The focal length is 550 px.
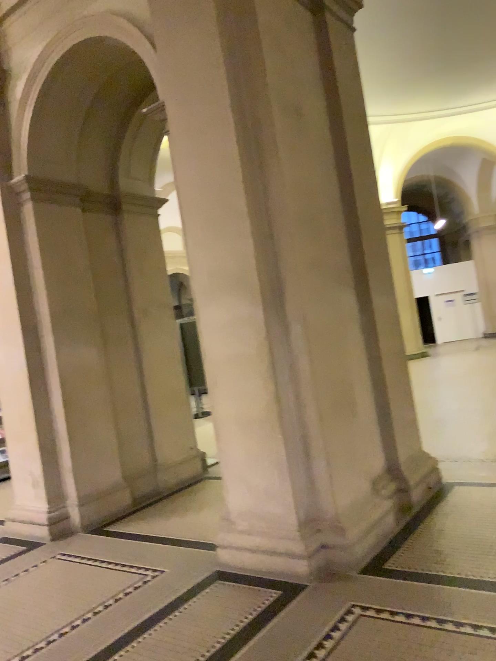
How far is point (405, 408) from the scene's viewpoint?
452cm

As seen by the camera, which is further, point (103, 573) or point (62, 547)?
point (62, 547)

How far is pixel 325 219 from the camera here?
12.6ft

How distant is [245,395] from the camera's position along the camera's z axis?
3.52 meters

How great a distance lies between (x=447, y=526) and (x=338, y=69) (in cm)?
355

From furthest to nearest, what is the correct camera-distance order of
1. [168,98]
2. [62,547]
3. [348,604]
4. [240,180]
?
[62,547]
[168,98]
[240,180]
[348,604]

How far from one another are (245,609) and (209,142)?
280 cm

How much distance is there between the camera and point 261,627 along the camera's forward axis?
2814mm

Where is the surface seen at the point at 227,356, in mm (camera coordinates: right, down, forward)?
(-126, 215, 3570)

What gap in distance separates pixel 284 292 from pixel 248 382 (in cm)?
62

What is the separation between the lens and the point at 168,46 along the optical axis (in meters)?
3.67

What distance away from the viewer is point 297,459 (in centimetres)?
345

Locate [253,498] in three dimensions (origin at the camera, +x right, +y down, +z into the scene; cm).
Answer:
(4, 113, 354)

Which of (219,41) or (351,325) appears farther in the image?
(351,325)

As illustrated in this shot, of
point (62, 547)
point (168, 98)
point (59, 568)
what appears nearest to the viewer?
point (168, 98)

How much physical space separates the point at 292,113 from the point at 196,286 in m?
1.33

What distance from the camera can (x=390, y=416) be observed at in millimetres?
4348

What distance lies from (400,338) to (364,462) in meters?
1.36

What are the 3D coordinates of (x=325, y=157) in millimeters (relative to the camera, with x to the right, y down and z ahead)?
(584, -1231, 4078)

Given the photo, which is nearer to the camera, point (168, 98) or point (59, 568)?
point (168, 98)

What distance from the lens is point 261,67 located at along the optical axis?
347 centimetres

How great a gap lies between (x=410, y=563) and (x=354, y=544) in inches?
13.3

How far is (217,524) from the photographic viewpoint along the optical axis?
4.39m
